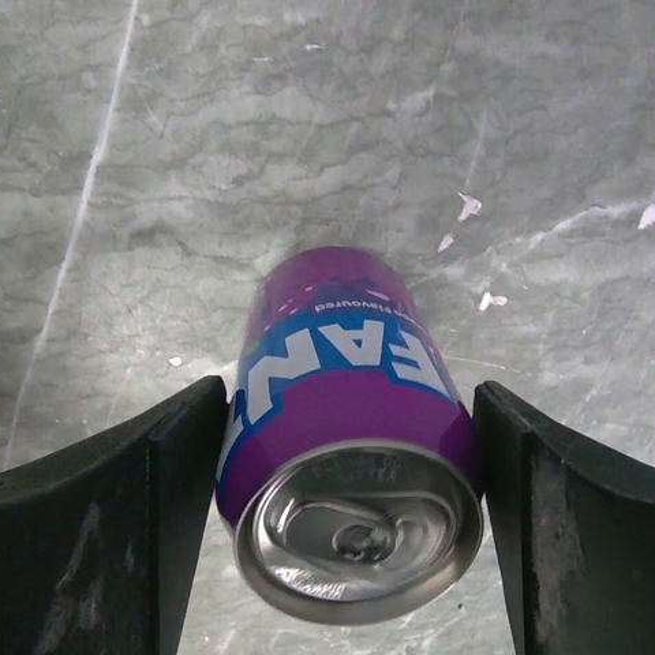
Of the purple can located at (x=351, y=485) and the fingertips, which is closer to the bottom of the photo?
the purple can located at (x=351, y=485)
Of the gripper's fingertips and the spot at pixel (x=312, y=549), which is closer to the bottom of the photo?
the spot at pixel (x=312, y=549)
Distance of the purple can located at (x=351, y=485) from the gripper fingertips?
4.4 centimetres
